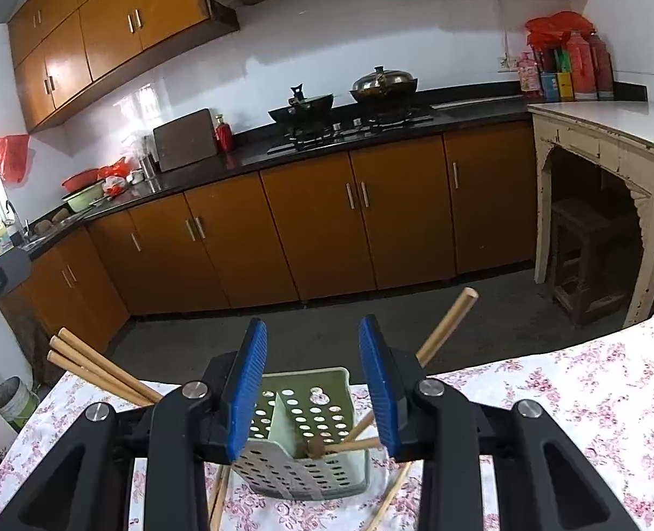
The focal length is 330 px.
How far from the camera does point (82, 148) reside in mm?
1889

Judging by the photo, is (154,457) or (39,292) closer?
(154,457)

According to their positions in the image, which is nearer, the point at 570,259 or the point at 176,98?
the point at 570,259

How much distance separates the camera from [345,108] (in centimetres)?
157.3

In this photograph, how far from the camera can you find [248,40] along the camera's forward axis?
4.892 feet

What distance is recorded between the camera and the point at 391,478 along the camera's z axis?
0.284 metres

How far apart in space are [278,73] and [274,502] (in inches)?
72.46

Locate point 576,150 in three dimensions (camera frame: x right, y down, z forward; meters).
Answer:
(0.774, -0.335, 0.766)

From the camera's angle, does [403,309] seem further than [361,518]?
Yes

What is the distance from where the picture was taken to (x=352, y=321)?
4.886ft

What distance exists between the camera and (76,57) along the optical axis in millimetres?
1216

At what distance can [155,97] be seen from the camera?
1.689 m

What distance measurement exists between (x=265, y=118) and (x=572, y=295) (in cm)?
176.0

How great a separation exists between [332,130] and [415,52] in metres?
0.696

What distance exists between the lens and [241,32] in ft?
4.813

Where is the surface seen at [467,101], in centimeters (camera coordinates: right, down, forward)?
(76.7, -86.4, 152.1)

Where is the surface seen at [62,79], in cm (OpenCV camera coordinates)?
(-159.4, -109.1, 128.6)

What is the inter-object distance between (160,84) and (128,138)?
41.5 cm

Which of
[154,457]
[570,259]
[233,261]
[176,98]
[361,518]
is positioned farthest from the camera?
[176,98]

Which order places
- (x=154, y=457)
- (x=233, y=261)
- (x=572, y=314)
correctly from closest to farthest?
(x=154, y=457) → (x=572, y=314) → (x=233, y=261)

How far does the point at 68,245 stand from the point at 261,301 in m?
1.122

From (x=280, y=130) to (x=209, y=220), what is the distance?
2.240 feet

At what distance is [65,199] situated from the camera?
1729 mm
